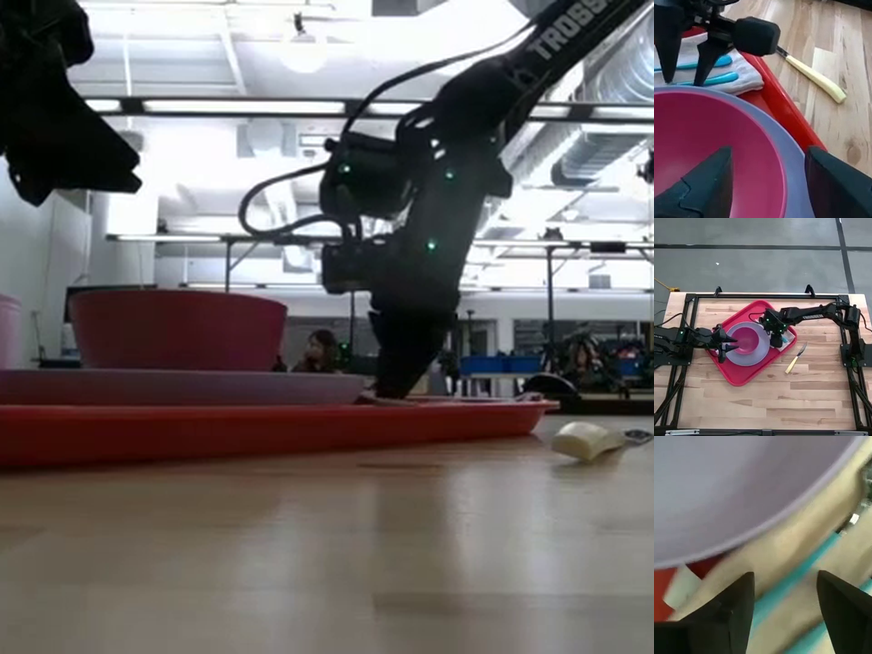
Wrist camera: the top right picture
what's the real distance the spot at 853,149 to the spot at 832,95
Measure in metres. Around 0.087 metres
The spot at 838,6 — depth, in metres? Around 0.612 metres
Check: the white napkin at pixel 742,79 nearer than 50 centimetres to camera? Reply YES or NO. YES
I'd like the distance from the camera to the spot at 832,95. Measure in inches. Around 15.6 inches
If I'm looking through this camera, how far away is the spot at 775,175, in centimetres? Around 20.2 centimetres
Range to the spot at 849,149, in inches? Around 13.6 inches
